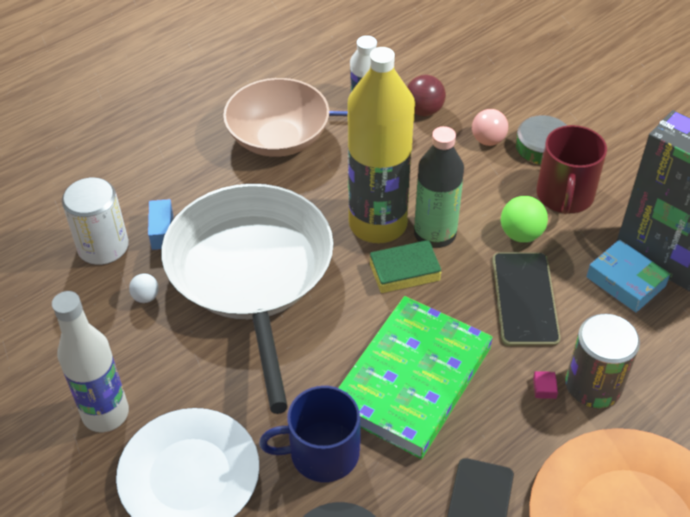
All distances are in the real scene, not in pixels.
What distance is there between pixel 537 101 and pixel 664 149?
415mm

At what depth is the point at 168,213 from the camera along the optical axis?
58.09 inches

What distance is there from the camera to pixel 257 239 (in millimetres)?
1479

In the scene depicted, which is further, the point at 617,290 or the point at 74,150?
the point at 74,150

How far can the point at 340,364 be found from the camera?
1.34 meters

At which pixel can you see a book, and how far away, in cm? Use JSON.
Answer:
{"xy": [415, 375], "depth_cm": 129.5}

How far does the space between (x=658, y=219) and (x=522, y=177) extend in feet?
0.84

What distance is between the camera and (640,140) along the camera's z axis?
1.61 metres

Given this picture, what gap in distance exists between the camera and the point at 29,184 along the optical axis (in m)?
1.56

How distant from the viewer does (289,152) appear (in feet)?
5.10

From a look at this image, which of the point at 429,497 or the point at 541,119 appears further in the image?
the point at 541,119

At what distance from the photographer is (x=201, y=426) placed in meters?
1.27

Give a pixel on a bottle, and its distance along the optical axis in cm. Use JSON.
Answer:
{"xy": [439, 190], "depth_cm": 137.9}

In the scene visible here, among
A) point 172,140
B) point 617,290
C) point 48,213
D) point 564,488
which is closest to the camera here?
point 564,488

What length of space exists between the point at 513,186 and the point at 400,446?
0.49 meters

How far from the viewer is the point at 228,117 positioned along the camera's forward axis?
159.8cm

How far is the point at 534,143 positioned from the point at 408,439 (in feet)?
1.84

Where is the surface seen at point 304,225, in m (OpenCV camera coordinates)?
(-0.059, -0.049, 1.480)

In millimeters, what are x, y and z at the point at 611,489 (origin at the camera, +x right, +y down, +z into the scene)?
(322, 279, 1216)
